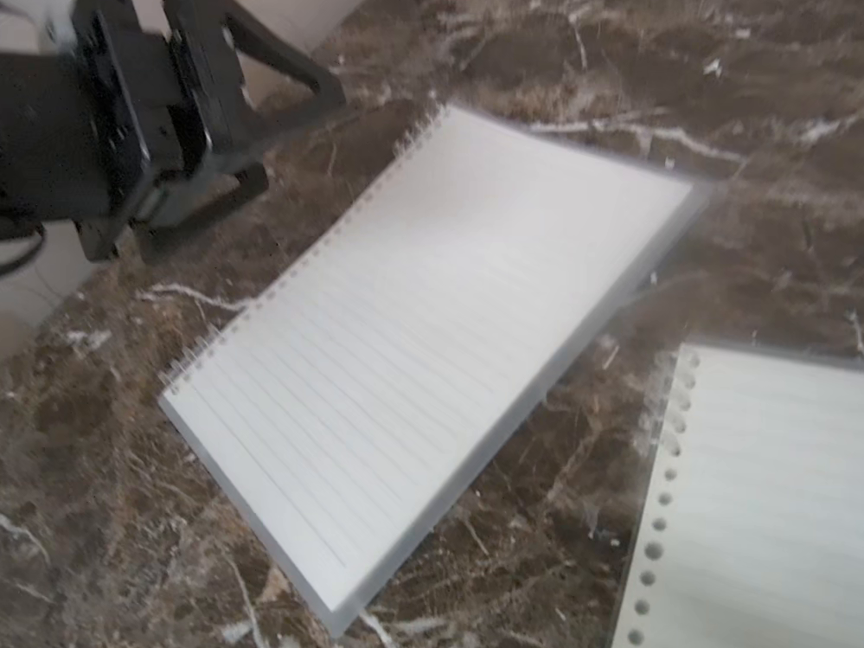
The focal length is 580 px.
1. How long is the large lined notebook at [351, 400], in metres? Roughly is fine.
0.26 metres
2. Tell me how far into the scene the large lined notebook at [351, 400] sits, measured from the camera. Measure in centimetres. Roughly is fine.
30 centimetres
